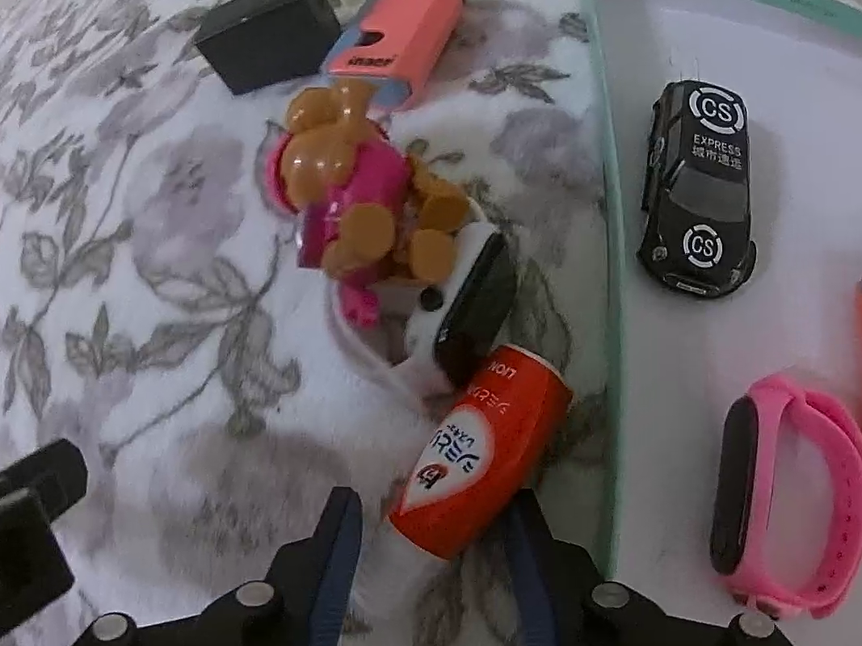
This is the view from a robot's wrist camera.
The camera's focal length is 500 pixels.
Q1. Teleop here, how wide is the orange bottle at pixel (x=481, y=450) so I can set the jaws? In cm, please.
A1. roughly 2.3 cm

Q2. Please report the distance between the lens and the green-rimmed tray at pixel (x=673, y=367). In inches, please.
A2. roughly 5.0 in

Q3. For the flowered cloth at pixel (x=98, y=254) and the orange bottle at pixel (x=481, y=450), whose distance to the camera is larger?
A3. the flowered cloth

